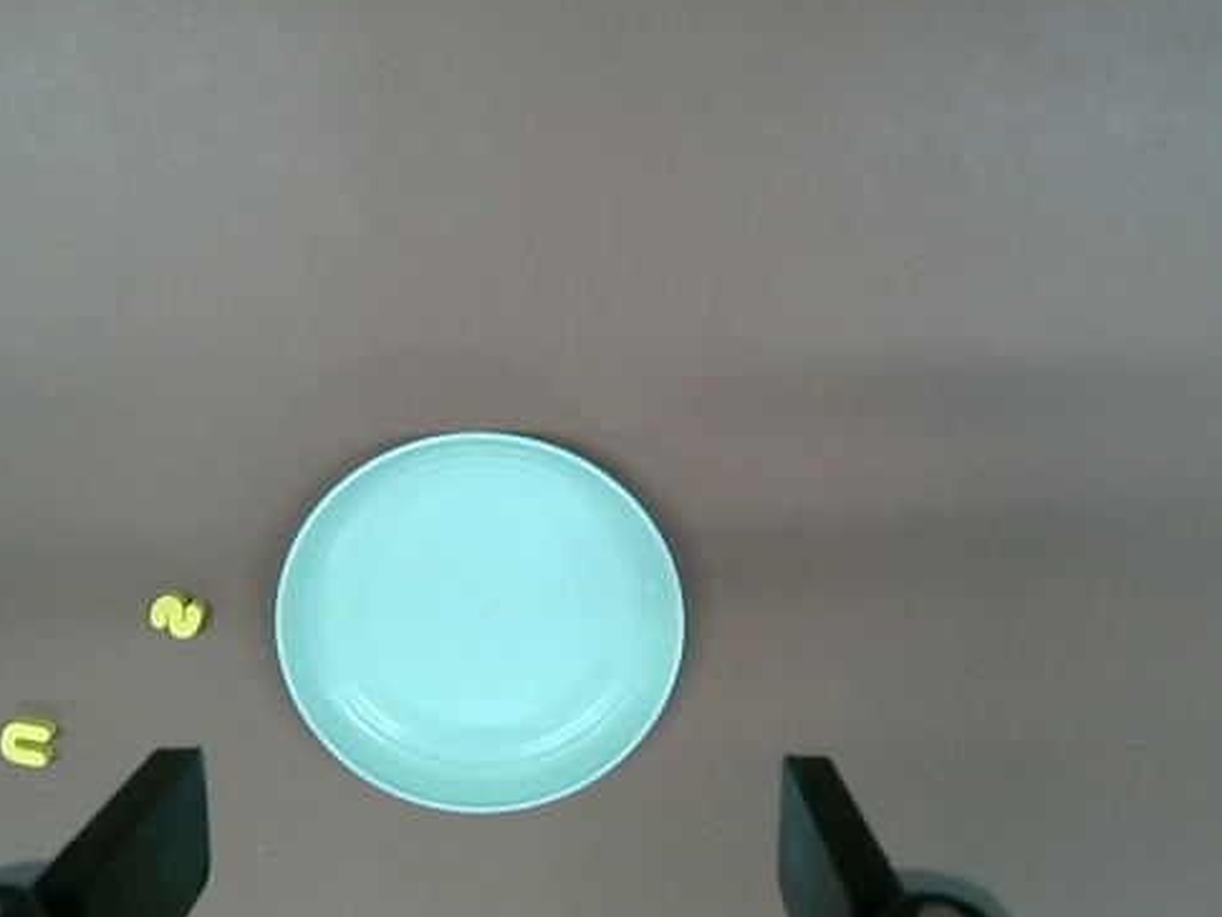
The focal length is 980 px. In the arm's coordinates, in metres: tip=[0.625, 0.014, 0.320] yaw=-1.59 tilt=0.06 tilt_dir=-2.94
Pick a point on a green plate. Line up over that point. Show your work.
Green plate: at (480, 622)
Going straight down, the gripper lands at: (528, 436)
Error right in the picture ~ -0.027 m
Error up in the picture ~ -0.100 m
Picture right, in the arm's axes = (cos(yaw), sin(yaw)) = (cos(-1.59), sin(-1.59)) = (-0.019, -1.000)
Picture up, in the arm's axes = (-sin(yaw), cos(yaw)) = (1.000, -0.019)
Move = error right * picture right + error up * picture up = -0.027 * (-0.019, -1.000) + (-0.100) * (1.000, -0.019) = (-0.099, 0.029) m
Target = tip + move = (0.625, 0.014) + (-0.099, 0.029) = (0.526, 0.043) m
Distance to move = sqrt((-0.099)**2 + 0.029**2) = 0.103 m
Lined up before moving (within 0.02 m)? 0.103 >= 0.02, so no
